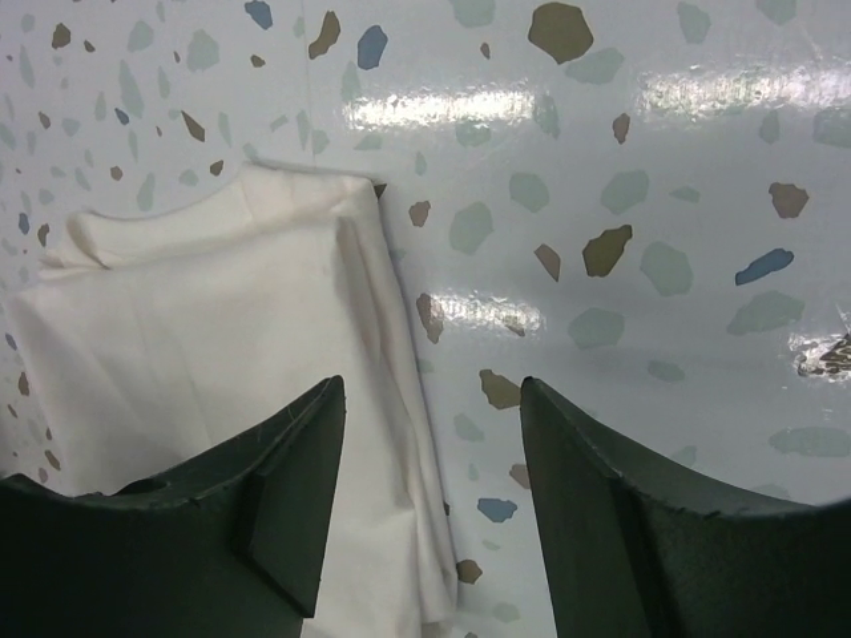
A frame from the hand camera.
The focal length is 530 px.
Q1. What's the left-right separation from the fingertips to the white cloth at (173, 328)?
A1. 13.1cm left.

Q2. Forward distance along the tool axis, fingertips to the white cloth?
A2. 8.4cm.

